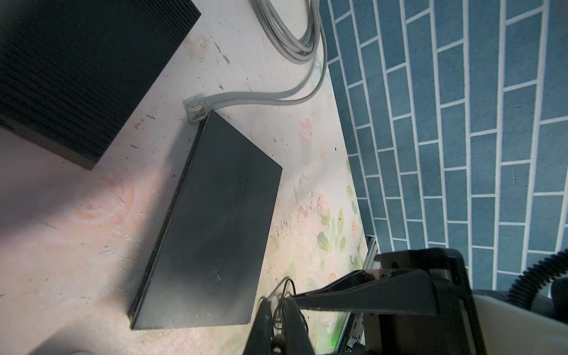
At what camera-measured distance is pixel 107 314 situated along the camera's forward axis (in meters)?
0.13

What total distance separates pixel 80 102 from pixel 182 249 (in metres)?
0.10

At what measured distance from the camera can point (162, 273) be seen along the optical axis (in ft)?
0.46

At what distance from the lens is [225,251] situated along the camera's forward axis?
7.13 inches

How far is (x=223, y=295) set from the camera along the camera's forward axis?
17.6 cm

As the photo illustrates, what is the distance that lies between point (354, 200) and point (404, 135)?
179 millimetres

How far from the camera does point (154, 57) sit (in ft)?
0.46

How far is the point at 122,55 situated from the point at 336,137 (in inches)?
15.33

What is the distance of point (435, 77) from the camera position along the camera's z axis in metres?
0.39

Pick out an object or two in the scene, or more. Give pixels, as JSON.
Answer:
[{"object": "clear connector", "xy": [195, 109]}, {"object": "grey cable", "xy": [261, 98]}]

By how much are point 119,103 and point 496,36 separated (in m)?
0.53

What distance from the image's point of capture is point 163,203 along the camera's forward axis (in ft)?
0.54

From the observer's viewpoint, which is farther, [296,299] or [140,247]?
[140,247]

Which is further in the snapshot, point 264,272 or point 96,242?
point 264,272

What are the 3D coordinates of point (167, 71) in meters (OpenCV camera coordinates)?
(-0.093, -0.097, 0.169)

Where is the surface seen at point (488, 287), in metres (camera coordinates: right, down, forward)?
(0.536, 0.220, 0.499)

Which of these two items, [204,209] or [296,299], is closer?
[296,299]

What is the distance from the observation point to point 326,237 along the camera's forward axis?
14.78 inches
